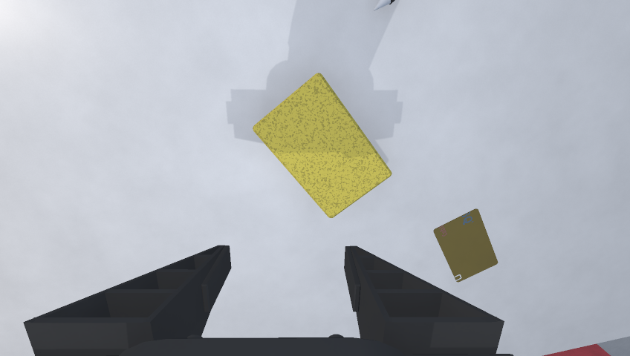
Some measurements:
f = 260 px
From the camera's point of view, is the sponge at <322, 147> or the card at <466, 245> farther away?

That would be the card.

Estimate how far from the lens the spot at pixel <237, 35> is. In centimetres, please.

Roughly 22.0cm.

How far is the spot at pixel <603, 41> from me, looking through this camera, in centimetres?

Close to 24.1cm.

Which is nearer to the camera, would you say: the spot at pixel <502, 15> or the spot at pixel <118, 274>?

The spot at pixel <502, 15> is closer to the camera.

